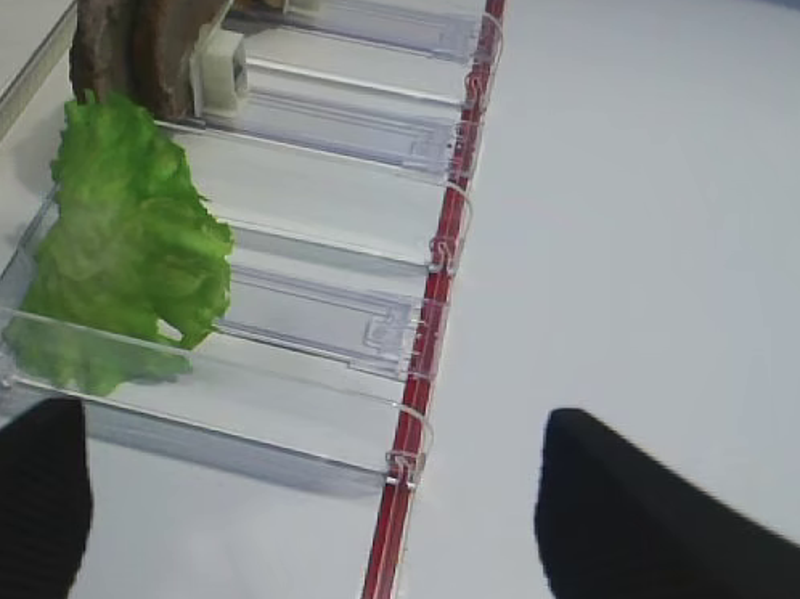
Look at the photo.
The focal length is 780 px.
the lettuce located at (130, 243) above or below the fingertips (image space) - Above
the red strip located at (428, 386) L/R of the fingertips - Right
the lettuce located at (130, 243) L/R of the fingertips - Left
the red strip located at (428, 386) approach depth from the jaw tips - 18.2 centimetres
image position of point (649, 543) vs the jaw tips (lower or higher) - Lower
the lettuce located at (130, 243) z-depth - 28.7 centimetres
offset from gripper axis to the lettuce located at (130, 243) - 7.0 centimetres to the left, 2.4 centimetres down
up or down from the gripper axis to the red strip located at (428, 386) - Down
